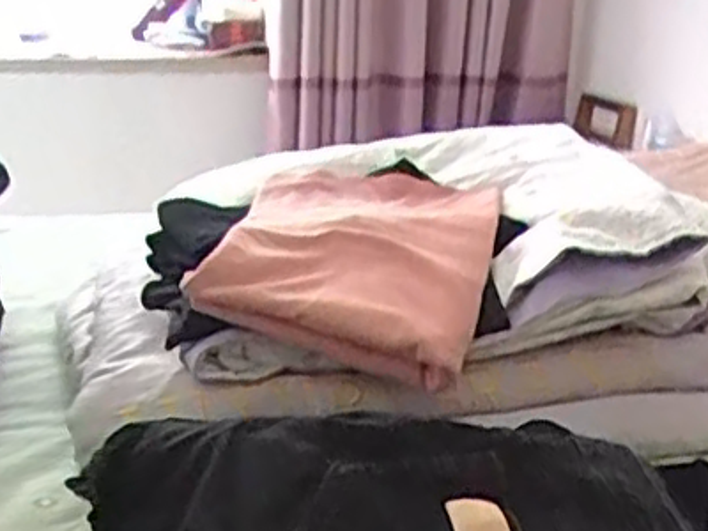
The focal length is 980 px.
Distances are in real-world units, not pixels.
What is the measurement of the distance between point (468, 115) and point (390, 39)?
0.290 meters

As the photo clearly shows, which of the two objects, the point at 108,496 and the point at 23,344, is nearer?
the point at 108,496

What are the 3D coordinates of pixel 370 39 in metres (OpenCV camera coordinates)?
(0.043, -0.583, 2.540)

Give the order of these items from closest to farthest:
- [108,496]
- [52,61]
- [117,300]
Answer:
[108,496], [117,300], [52,61]

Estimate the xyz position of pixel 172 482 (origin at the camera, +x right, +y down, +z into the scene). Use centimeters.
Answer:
(-11.1, 13.2, 60.0)

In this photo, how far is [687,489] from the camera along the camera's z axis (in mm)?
808

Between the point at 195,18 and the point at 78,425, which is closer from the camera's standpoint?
the point at 78,425

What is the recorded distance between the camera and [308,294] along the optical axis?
32.70 inches

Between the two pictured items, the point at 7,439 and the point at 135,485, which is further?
the point at 7,439

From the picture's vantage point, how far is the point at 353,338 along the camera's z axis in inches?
32.92

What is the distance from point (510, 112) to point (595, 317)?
6.078 ft

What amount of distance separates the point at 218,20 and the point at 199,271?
2.039 meters

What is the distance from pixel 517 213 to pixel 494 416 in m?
0.238

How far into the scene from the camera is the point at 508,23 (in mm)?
2599

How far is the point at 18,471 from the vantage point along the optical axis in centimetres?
83.4

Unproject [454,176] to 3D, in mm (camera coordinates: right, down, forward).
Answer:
(119, -106, 1171)

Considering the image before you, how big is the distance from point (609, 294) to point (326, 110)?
1670 millimetres

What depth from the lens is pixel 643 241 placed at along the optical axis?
0.875m

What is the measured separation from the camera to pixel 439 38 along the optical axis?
259.6 cm

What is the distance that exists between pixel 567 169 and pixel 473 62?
157.9cm

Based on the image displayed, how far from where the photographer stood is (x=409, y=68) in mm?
2601

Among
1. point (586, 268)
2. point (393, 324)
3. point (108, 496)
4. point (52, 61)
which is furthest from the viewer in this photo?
point (52, 61)

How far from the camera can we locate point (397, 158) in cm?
118.6
